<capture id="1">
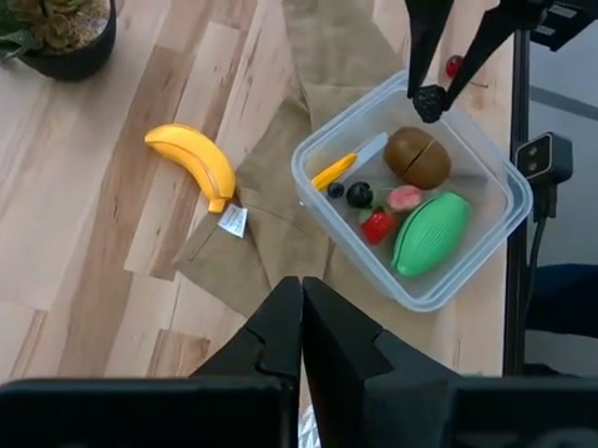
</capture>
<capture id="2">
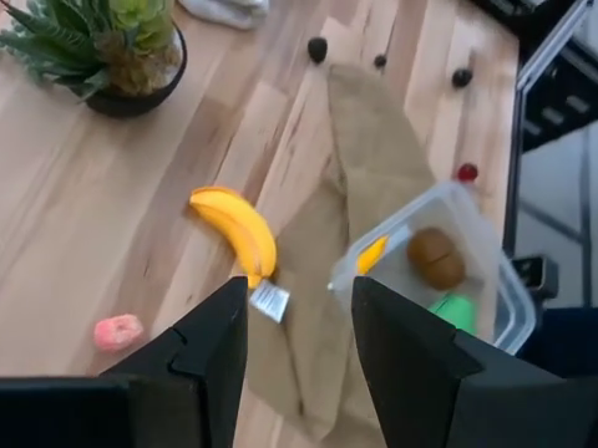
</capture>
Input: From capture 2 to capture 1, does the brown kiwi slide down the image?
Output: no
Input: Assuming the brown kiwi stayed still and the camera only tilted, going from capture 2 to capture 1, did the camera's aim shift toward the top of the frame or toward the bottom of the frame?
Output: toward the bottom of the frame
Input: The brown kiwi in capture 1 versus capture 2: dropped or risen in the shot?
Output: risen
